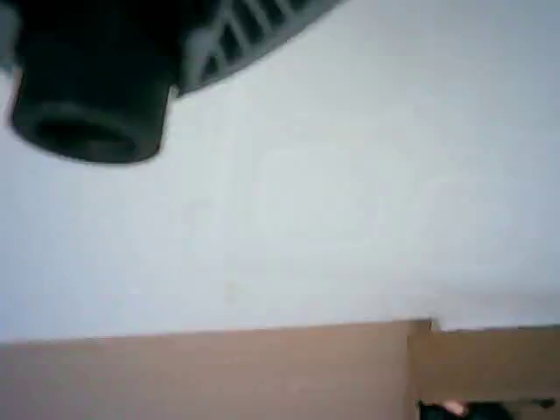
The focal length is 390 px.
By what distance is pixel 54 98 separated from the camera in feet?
0.199

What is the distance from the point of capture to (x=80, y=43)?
6.2cm

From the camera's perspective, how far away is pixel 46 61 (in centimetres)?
6.2

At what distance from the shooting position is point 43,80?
61 millimetres

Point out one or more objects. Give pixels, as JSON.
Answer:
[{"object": "black sleeve", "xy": [88, 105]}]

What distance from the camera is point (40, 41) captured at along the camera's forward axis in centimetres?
6.2
